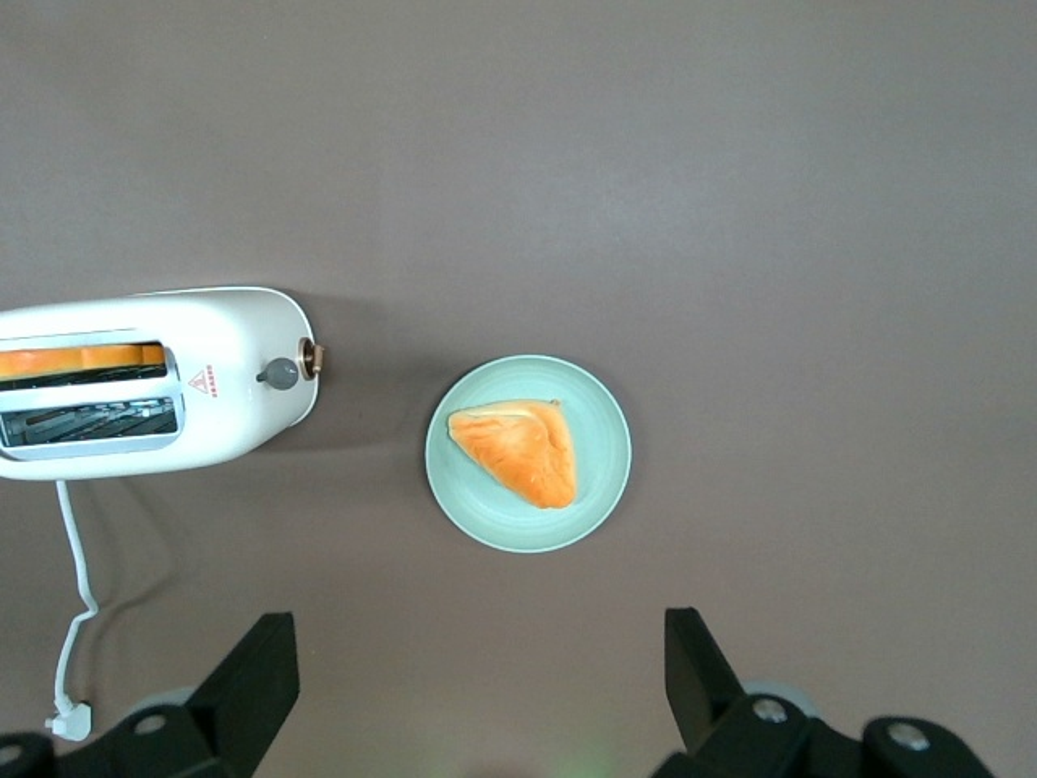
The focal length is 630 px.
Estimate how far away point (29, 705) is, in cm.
65.8
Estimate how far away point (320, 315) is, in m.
0.598
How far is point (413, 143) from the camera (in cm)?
57.4
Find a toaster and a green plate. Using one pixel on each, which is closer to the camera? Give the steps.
Toaster: at (159, 381), depth ≈ 45.0 cm
Green plate: at (488, 511), depth ≈ 62.8 cm
Depths: 45.0 < 62.8
Closer to the camera: toaster
